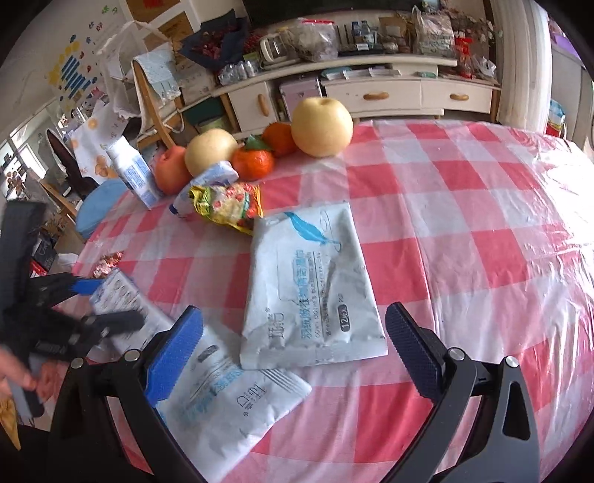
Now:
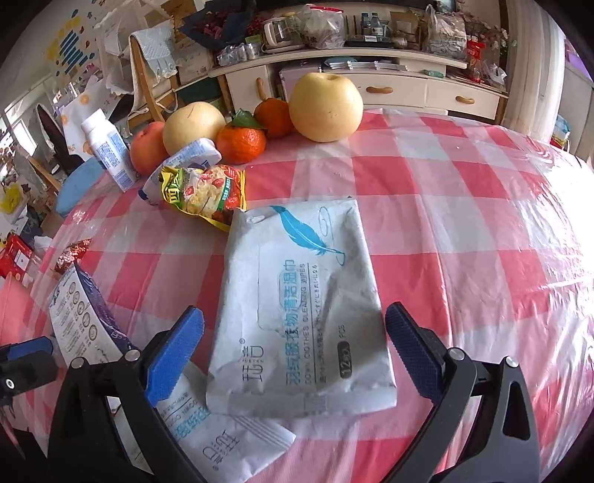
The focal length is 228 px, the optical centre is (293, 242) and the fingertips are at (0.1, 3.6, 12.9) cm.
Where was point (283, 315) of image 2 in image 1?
[297, 289]
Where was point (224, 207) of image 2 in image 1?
[246, 216]
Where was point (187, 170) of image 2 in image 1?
[213, 188]
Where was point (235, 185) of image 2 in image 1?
[253, 198]
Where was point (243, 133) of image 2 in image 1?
[255, 155]
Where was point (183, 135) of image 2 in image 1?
[205, 159]
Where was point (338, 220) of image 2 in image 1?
[335, 219]
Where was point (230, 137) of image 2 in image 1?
[244, 158]
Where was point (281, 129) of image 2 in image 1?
[286, 148]
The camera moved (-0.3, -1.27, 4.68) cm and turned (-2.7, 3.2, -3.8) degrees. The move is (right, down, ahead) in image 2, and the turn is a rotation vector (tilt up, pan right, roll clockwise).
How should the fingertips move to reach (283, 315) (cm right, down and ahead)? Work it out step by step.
Match in image 1: (297, 289)
Lens distortion: small
With the camera's turn undone = (297, 289) rotated by (2.7, -3.2, 3.8) degrees = (282, 278)
Shift in y = 278 − 315 = -37 px
Pixels from centre = 278 − 242 = 36 px
Depth = (focal length × move down − pixels from centre × move ahead) / shift = (228 × (-1.27) − 36 × 4.68) / (-37) = (-289.56 − 168.48) / (-37) = -458.04 / (-37) = 12.4 cm
Right of the camera = (x − centre x) × depth / focal length = (283 − 293) × 12.4 / 228 = -0.5 cm
Down from the camera = (y − centre y) × depth / focal length = (315 − 242) × 12.4 / 228 = 4.0 cm
From the fingertips = (right, down, depth) − fingertips = (-0.5, 4.0, 12.4) − (0.1, 3.6, 12.9) = (-0.6, 0.4, -0.5) cm
Is that point where the fingertips would close? yes
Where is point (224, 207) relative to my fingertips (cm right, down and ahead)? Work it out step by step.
Match in image 1: (246, 216)
Lens distortion: too large to triangulate
Depth by eye ≈ 16.7 cm
Right of the camera ≈ -5.3 cm
Down from the camera ≈ -2.6 cm
From the fingertips = (right, down, depth) − fingertips = (-5.3, -2.6, 16.7) − (0.1, 3.6, 12.9) = (-5.4, -6.2, 3.8) cm
Is that point where the fingertips would close? no
